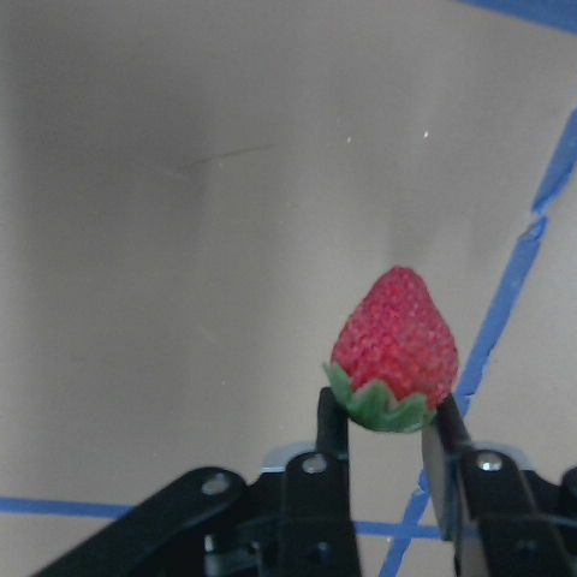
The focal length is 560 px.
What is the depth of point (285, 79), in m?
0.172
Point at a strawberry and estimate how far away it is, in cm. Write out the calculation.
Location: (391, 372)
Edge pixels: (348, 319), (448, 394)
Size in pixels = √((448 - 348)² + (394 - 319)²) = 125 px
Physical size ≈ 3.3 cm
Distance = focal length · physical size / size in pixels = 560 · 3.3 / 125 = 14.8 cm
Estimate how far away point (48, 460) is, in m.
0.240
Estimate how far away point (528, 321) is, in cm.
22.6
